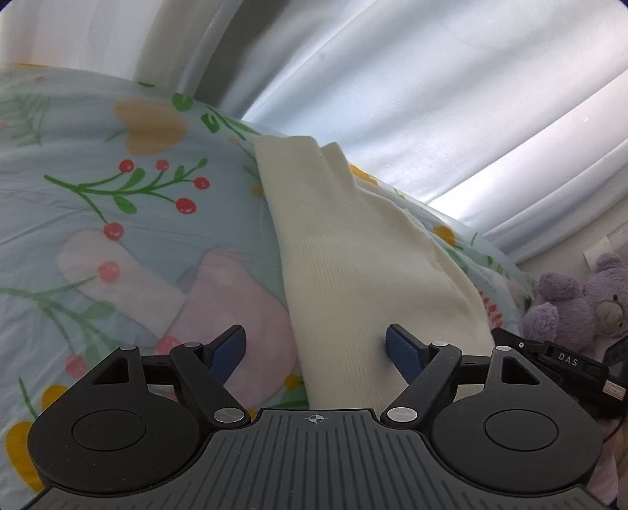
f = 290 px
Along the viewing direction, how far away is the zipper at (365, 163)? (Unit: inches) not in the image
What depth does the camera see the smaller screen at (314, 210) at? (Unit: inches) no smaller screen in this image
